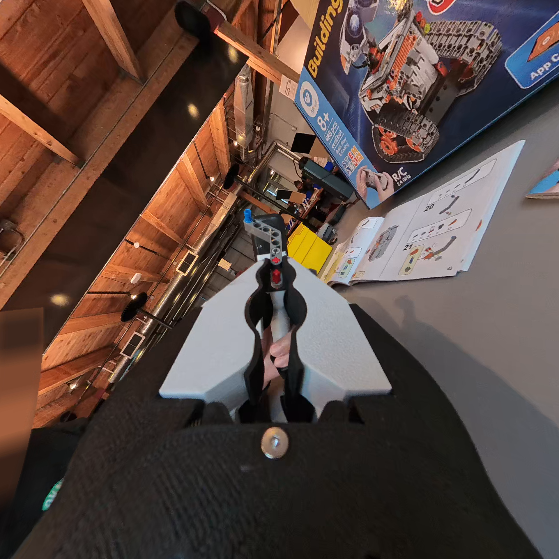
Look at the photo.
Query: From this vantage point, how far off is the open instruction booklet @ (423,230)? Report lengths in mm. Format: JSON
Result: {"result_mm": 247}
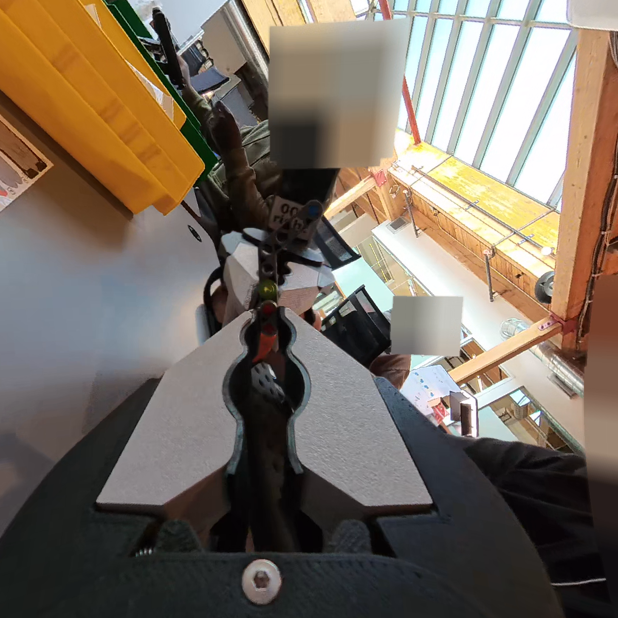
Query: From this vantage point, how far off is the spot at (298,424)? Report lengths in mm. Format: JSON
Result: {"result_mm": 79}
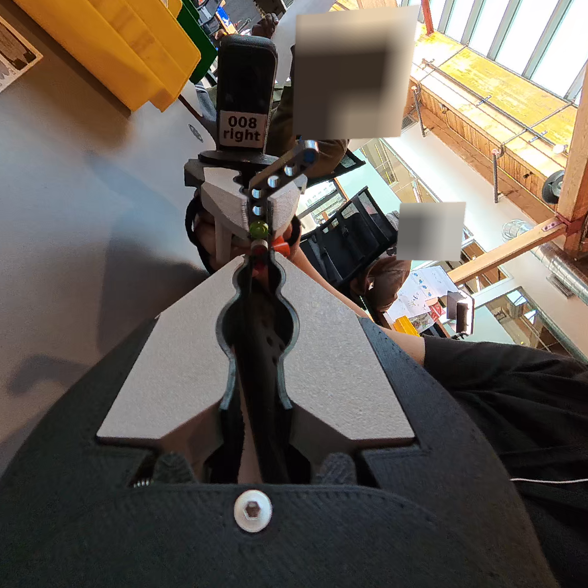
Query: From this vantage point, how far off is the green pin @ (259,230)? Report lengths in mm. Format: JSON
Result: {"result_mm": 136}
